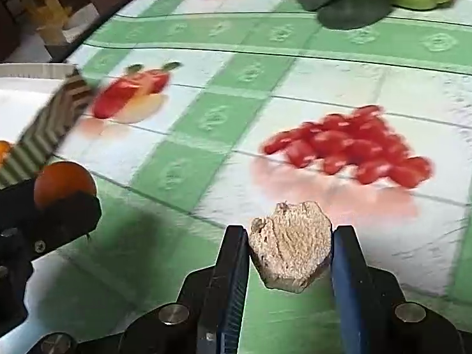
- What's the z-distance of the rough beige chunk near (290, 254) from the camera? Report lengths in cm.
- Approx. 11.2 cm.
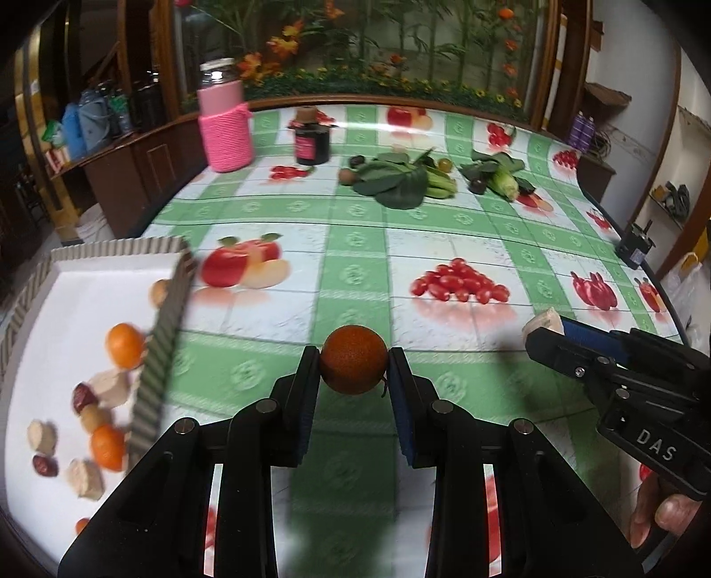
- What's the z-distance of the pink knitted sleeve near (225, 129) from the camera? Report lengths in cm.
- Approx. 32.2 cm.
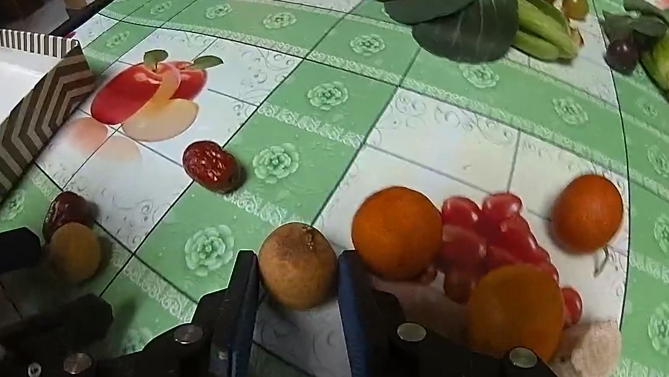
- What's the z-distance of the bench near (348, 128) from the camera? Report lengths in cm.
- Approx. 17.2 cm.
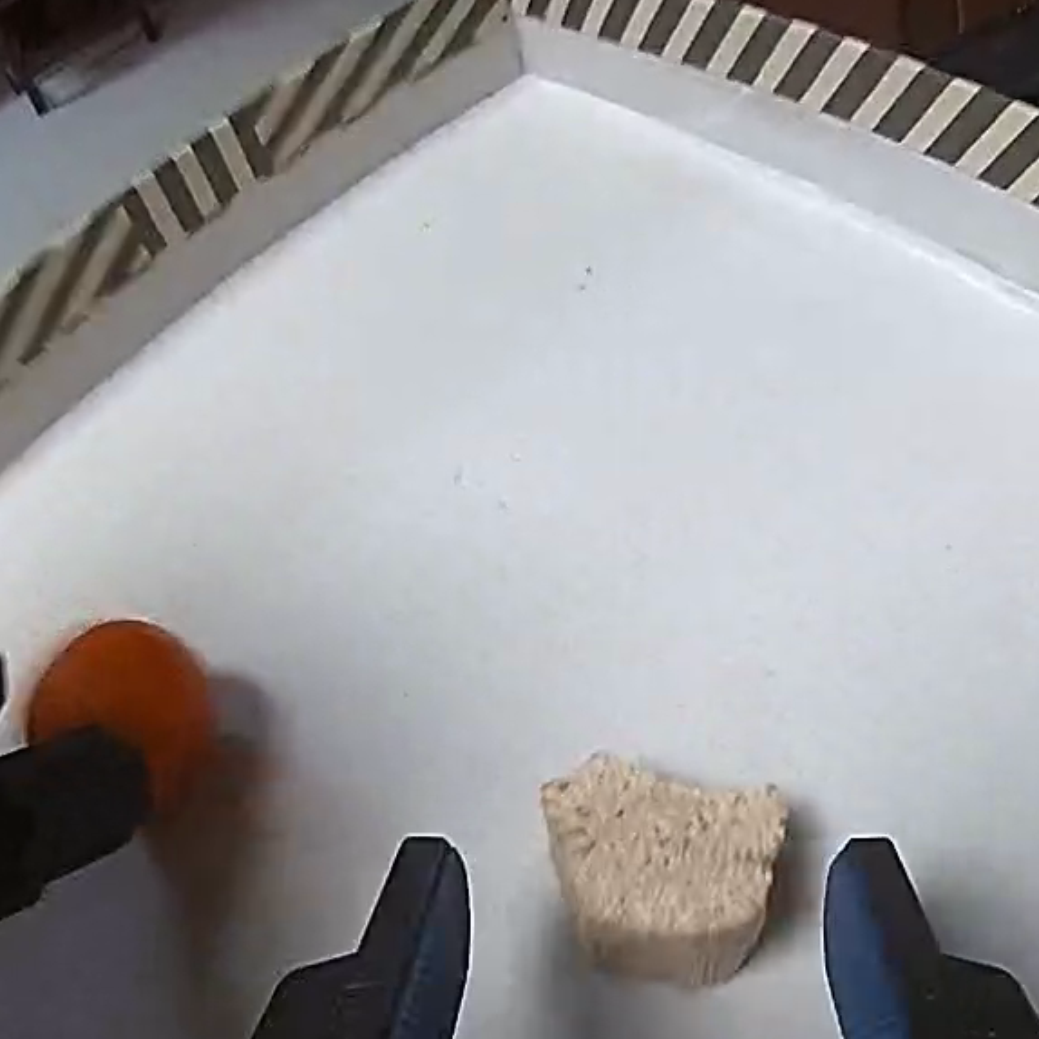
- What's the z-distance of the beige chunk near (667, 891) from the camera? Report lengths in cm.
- Approx. 13.1 cm.
